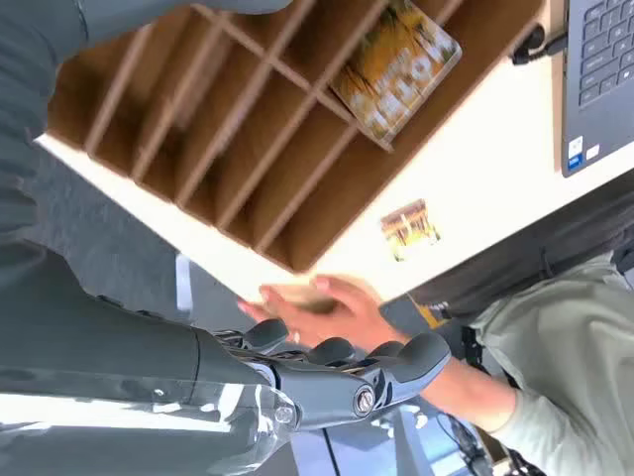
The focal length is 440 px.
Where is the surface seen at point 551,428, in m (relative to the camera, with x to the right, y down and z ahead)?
(0.348, 0.283, 0.637)

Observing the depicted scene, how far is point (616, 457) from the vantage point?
607 mm

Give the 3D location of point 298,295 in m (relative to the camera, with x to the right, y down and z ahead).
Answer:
(-0.023, 0.075, 0.590)

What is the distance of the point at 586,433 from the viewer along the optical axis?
0.643 meters

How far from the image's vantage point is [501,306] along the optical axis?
0.914 meters

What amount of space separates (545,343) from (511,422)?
0.664ft

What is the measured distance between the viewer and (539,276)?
2.885 feet

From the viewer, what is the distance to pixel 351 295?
57.2cm

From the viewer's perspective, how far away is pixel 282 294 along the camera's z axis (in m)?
0.585

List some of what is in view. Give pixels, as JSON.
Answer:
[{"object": "yellow-brown card", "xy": [397, 69]}, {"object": "wooden card rack", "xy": [219, 139]}]

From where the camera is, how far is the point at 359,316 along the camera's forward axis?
581mm

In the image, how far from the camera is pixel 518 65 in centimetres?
41.4
